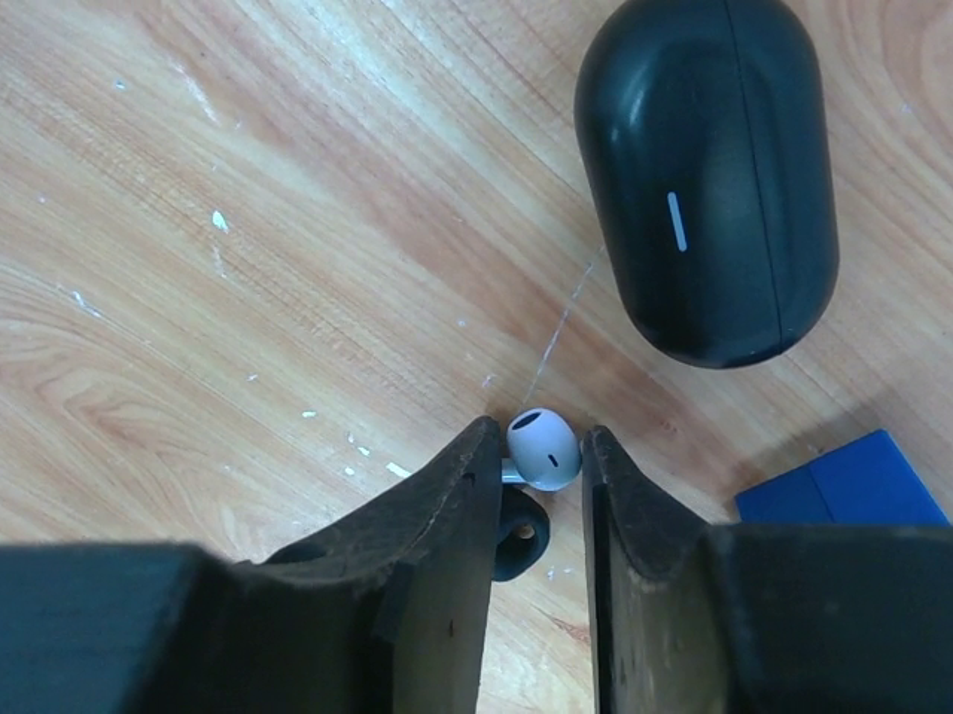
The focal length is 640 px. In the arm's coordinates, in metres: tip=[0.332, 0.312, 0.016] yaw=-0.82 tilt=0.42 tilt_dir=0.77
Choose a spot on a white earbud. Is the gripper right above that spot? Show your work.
White earbud: pixel (542, 464)
Spot straight below the gripper: (539, 430)
Gap right in the image ≈ 0.001 m
Gap up in the image ≈ -0.008 m
Image right, in the arm's axes = (cos(yaw), sin(yaw)) = (cos(-0.82), sin(-0.82)) = (0.682, -0.731)
Image up, in the arm's axes = (-sin(yaw), cos(yaw)) = (0.731, 0.682)
Move = gap right × image right + gap up × image up = 0.001 × (0.682, -0.731) + (-0.008) × (0.731, 0.682) = (-0.005, -0.006) m
Goal = tip + move = (0.332, 0.312) + (-0.005, -0.006) = (0.327, 0.306) m
Distance to move = √((-0.005)² + (-0.006)²) = 0.008 m
Lined up (within 0.02 m)? 0.008 < 0.02, so yes
